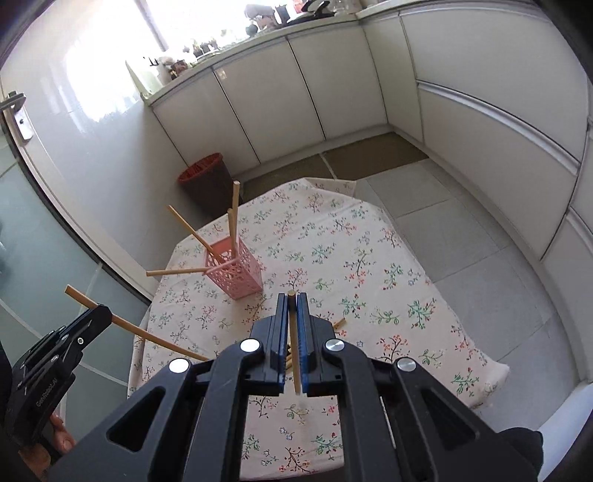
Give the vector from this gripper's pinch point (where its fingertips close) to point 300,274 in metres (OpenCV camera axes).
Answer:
(0.014, 0.018, 0.301)

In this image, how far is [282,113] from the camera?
3.529 feet

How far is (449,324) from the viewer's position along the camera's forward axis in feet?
0.86

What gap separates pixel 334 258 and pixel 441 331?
9.20 inches

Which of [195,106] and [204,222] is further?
[204,222]

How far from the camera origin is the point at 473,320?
0.44 meters

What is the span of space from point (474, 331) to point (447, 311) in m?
0.31

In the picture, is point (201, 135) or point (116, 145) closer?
point (116, 145)

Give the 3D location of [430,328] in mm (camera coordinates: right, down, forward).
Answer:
(200, 121, 272)

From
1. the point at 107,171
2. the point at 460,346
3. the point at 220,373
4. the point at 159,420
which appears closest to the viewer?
the point at 159,420

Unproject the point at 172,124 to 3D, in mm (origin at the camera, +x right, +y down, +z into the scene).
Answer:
(-662, -671, 1010)

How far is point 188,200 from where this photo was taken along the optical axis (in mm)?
1138

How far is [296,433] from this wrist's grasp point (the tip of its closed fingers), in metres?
0.25

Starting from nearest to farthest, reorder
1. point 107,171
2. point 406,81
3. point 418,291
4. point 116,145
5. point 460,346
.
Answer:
1. point 460,346
2. point 418,291
3. point 107,171
4. point 116,145
5. point 406,81

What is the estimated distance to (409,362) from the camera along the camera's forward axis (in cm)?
6.6

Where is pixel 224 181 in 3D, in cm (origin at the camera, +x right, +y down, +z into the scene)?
(-34.1, -31.7, 108.1)

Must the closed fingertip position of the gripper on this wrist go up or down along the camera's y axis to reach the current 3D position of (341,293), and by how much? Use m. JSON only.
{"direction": "down", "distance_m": 0.045}

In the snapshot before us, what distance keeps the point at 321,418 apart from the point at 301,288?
0.23m

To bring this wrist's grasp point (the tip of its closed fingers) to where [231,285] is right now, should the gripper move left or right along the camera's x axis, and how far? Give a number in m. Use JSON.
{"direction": "left", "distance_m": 0.115}

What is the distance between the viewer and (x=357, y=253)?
0.41 m

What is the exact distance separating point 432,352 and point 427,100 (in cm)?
90.2

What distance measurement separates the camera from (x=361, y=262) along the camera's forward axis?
1.304 ft

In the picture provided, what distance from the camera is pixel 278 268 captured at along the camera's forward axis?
1.512 ft

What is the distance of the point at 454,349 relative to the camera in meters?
0.23

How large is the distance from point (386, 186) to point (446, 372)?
2.725 feet

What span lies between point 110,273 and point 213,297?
297 mm

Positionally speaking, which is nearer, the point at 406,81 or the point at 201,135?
the point at 406,81
